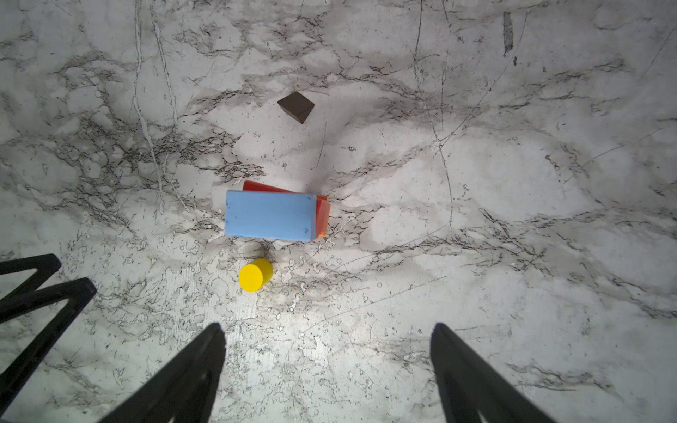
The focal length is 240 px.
**Which of the light blue block at (262, 215) or the yellow cylinder at (257, 272) would a ball rolled straight from the camera at constant speed take longer to hit, if aimed at each in turn?**
the yellow cylinder

**Which would a lidar pulse from the camera bounce back from sooner: the yellow cylinder at (257, 272) or the light blue block at (262, 215)?**
the light blue block

